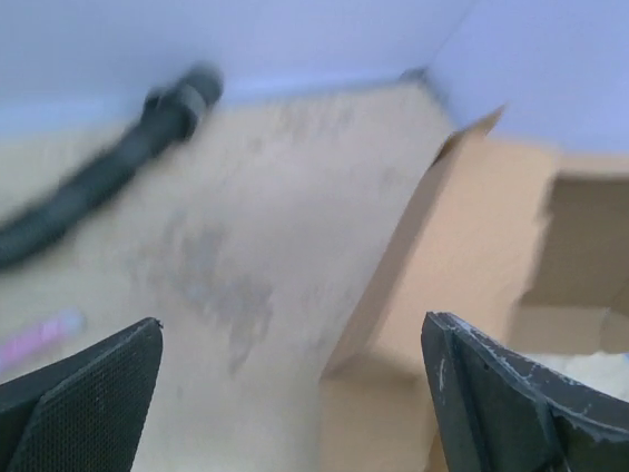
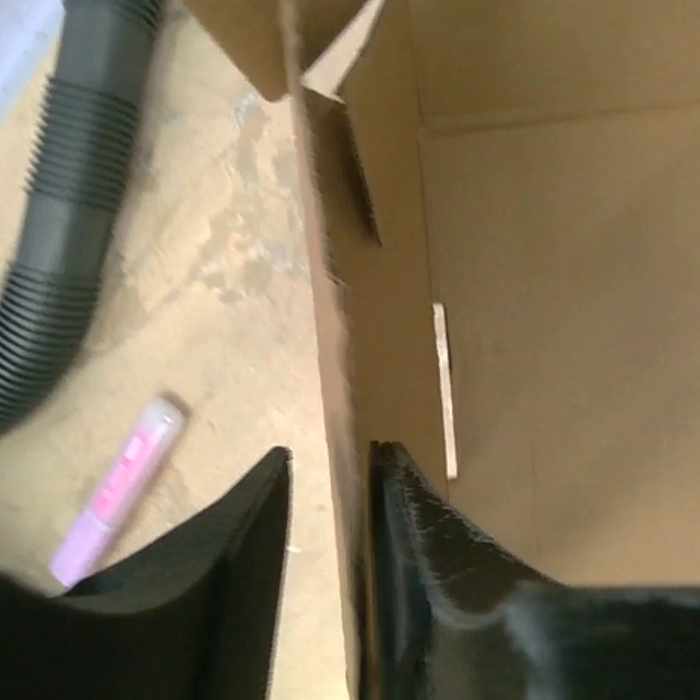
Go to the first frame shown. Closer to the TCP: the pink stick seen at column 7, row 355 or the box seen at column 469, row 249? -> The box
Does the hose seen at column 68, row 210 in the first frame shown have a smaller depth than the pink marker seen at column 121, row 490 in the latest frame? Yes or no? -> No
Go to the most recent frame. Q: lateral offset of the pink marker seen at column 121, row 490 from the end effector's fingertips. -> Left: 0.126m
